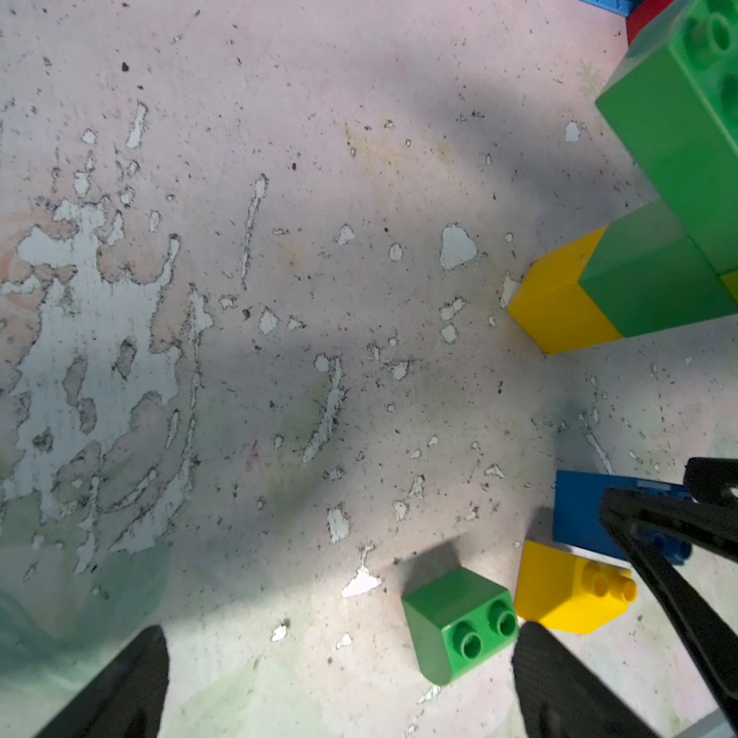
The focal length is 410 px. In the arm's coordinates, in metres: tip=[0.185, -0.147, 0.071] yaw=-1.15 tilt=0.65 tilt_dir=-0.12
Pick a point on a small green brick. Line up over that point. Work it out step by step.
Small green brick: pixel (457, 622)
Going straight down, the gripper lands at: (281, 556)
Gap right in the picture ≈ 0.056 m
Gap up in the picture ≈ -0.020 m
Picture right, in the arm's axes = (cos(yaw), sin(yaw)) = (cos(-1.15), sin(-1.15)) = (0.408, -0.913)
Picture up, in the arm's axes = (-sin(yaw), cos(yaw)) = (0.913, 0.408)
Move = gap right * picture right + gap up * picture up = 0.056 * (0.408, -0.913) + (-0.020) * (0.913, 0.408) = (0.005, -0.059) m
Target = tip + move = (0.185, -0.147) + (0.005, -0.059) = (0.190, -0.206) m
Length of the move = sqrt(0.005^2 + (-0.059)^2) = 0.059 m
Lined up before the move (within 0.02 m)? 0.059 >= 0.02, so no
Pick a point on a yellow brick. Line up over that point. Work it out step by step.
Yellow brick: pixel (570, 588)
Going straight down, the gripper lands at: (281, 556)
Gap right in the picture ≈ 0.109 m
Gap up in the picture ≈ -0.015 m
Picture right, in the arm's axes = (cos(yaw), sin(yaw)) = (cos(-1.15), sin(-1.15)) = (0.408, -0.913)
Picture up, in the arm's axes = (-sin(yaw), cos(yaw)) = (0.913, 0.408)
Move = gap right * picture right + gap up * picture up = 0.109 * (0.408, -0.913) + (-0.015) * (0.913, 0.408) = (0.031, -0.106) m
Target = tip + move = (0.185, -0.147) + (0.031, -0.106) = (0.216, -0.253) m
Length of the move = sqrt(0.031^2 + (-0.106)^2) = 0.110 m
Lined up before the move (within 0.02 m)? 0.110 >= 0.02, so no
